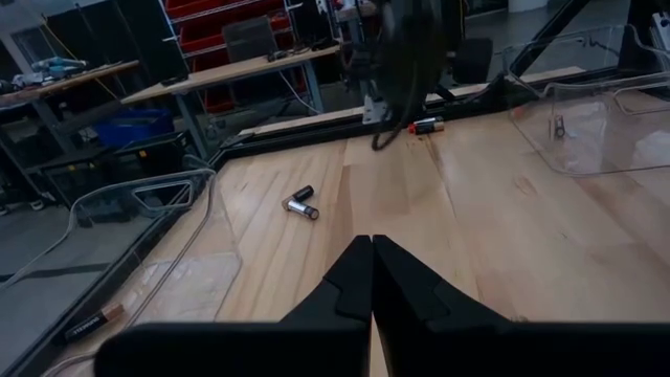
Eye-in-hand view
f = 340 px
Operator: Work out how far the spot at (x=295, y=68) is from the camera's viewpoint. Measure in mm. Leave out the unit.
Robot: 2999
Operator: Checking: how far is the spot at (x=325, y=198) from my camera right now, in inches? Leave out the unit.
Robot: 18.4
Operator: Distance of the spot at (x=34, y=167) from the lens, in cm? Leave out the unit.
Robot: 286.9
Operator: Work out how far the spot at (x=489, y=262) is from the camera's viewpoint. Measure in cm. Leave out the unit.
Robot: 30.3
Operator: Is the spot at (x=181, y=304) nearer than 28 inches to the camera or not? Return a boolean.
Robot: true
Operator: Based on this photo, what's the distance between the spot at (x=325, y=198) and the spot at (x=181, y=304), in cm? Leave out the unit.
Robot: 21.6
